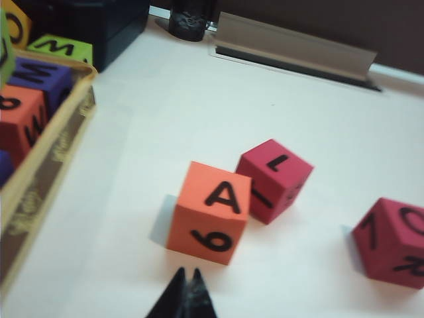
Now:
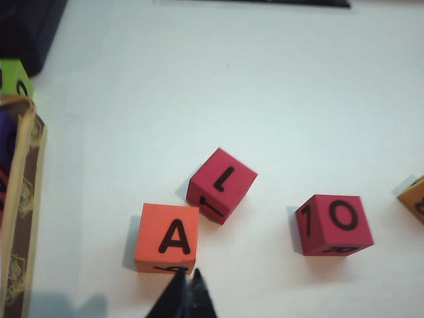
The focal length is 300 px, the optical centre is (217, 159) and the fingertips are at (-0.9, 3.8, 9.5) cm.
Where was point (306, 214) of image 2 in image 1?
[368, 225]
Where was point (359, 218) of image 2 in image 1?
out of view
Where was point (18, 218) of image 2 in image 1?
[48, 156]
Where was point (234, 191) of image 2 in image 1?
[289, 176]
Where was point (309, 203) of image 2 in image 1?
[372, 211]
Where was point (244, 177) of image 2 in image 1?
[299, 166]
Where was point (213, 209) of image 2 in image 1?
[262, 198]
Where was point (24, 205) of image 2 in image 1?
[58, 151]
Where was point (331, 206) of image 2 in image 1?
[401, 211]
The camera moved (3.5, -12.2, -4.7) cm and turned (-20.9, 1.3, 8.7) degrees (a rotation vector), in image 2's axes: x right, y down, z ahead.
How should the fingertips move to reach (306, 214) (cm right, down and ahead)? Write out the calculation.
Match in image 1: (368, 225)
Lens distortion: small
With the camera's turn undone = (368, 225) rotated by (20.9, -1.3, -8.7) degrees = (359, 92)
Disparity in y = 92 - 214 = -122 px
Pixels from centre = 92 - 159 = -67 px
Depth = (focal length * move down - pixels from centre * move ahead) / disparity = (300 * (-12.2) - (-67) * (-4.7)) / (-122) = (-3660 - 314.9) / (-122) = -3974.9 / (-122) = 32.6 cm
Right of the camera = (x - centre x) * depth / focal length = (306 - 217) * 32.6 / 300 = 9.7 cm
Down from the camera = (y - centre y) * depth / focal length = (214 - 159) * 32.6 / 300 = 6.0 cm
From the fingertips = (right, down, depth) - fingertips = (9.7, 6.0, 32.6) - (-0.9, 3.8, 9.5) = (10.6, 2.2, 23.1) cm
Between the fingers? no
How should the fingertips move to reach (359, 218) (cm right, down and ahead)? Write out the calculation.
Match in image 1: out of view, so can't triangulate
Depth: about 30.1 cm
Right of the camera = (x - centre x) * depth / focal length = (359 - 217) * 30.1 / 300 = 14.2 cm
Down from the camera = (y - centre y) * depth / focal length = (218 - 159) * 30.1 / 300 = 5.9 cm
From the fingertips = (right, down, depth) - fingertips = (14.2, 5.9, 30.1) - (-0.9, 3.8, 9.5) = (15.1, 2.1, 20.6) cm
Between the fingers? no
